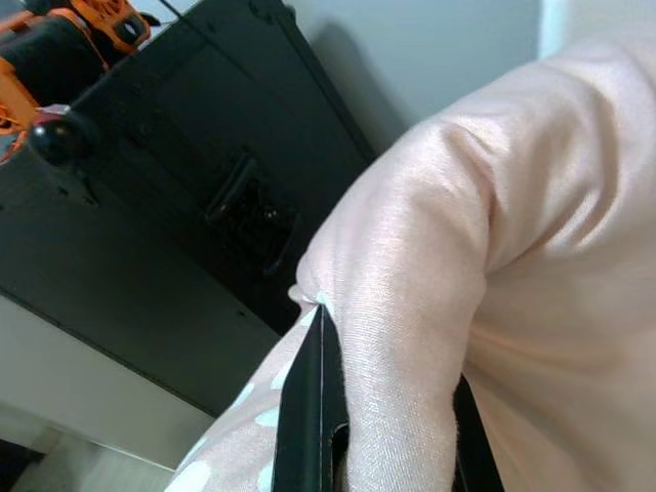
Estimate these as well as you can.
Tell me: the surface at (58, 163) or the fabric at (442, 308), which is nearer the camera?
fabric at (442, 308)
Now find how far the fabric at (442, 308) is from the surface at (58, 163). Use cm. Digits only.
32.7
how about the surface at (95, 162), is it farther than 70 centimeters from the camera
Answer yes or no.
No
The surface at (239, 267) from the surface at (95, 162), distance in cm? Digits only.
14.8
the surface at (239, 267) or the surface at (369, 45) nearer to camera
surface at (239, 267)
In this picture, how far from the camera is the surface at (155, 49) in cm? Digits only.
37.4
